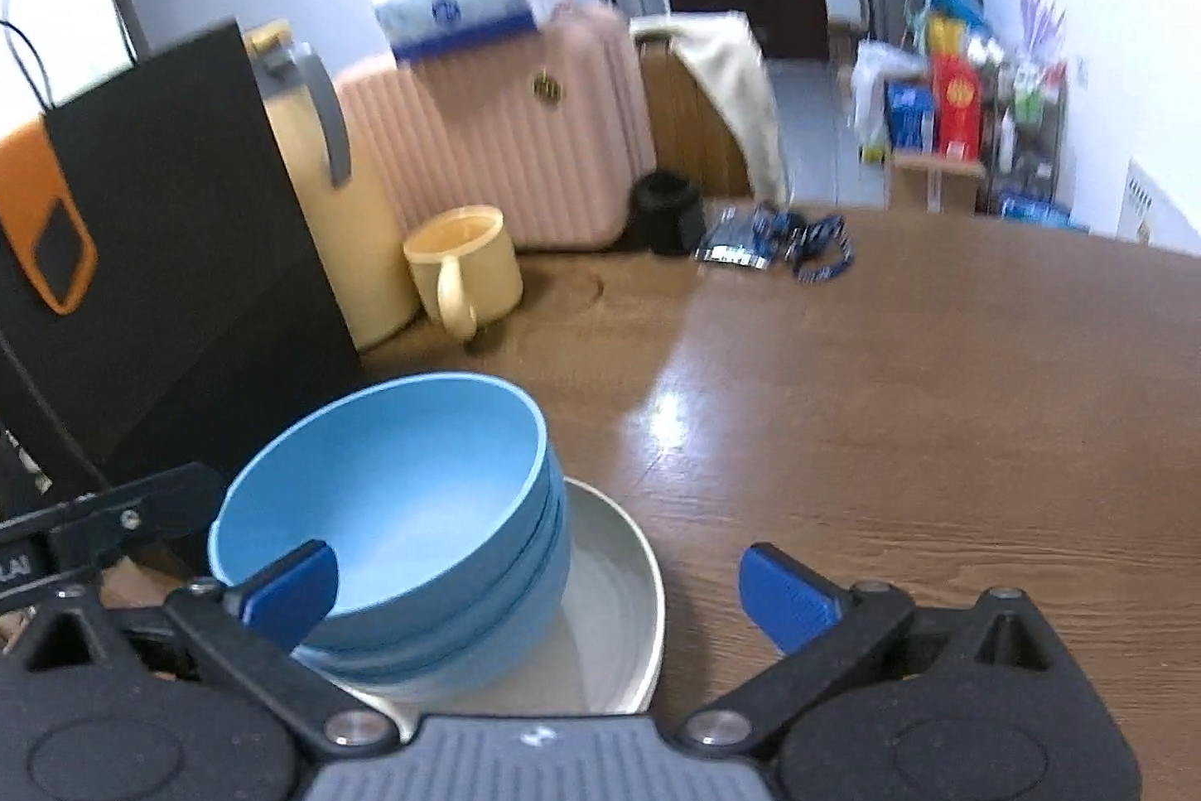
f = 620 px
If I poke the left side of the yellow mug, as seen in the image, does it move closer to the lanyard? yes
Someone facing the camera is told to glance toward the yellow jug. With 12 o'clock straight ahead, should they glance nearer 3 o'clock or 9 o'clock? 3 o'clock
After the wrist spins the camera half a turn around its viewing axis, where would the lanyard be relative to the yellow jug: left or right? left
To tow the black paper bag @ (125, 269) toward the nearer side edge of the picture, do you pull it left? yes
